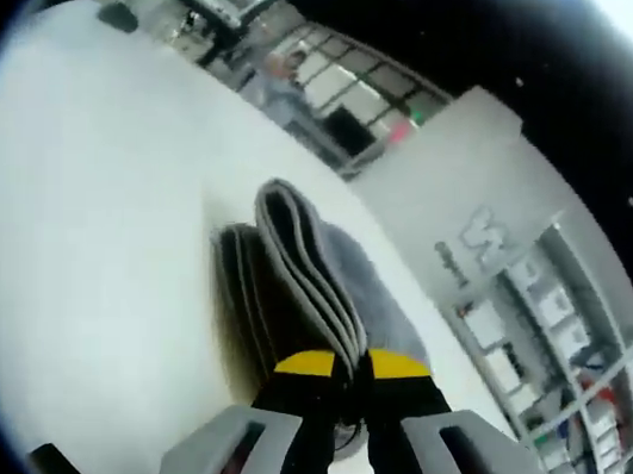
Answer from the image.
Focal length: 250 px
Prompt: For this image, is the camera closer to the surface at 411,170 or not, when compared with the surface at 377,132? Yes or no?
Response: Yes

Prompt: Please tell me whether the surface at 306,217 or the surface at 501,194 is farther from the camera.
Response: surface at 501,194

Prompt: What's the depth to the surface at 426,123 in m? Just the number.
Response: 2.6

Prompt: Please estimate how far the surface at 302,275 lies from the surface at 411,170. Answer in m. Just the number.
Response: 2.8

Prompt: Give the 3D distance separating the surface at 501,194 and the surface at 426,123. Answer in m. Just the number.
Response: 1.2

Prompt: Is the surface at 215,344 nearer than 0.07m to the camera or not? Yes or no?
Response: No

